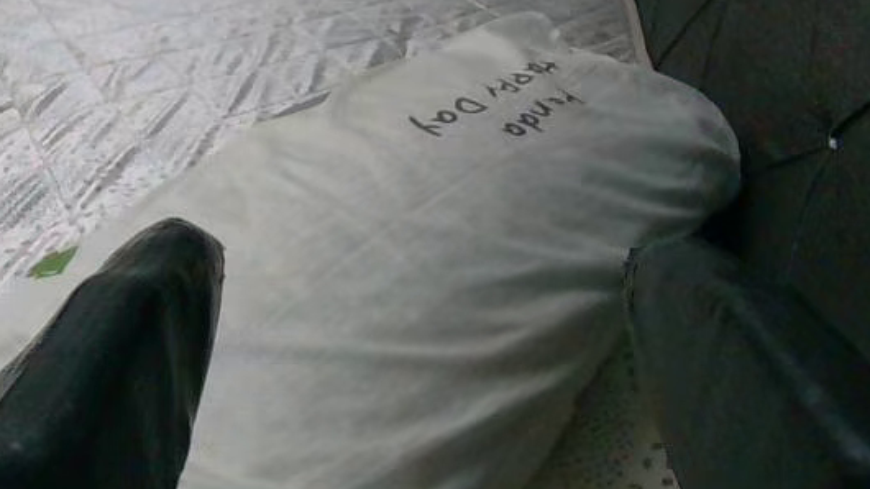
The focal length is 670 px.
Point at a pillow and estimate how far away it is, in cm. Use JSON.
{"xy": [427, 232], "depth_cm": 37.3}
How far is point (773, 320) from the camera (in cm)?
7.2
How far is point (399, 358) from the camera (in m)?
0.33
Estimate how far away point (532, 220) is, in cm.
39.4
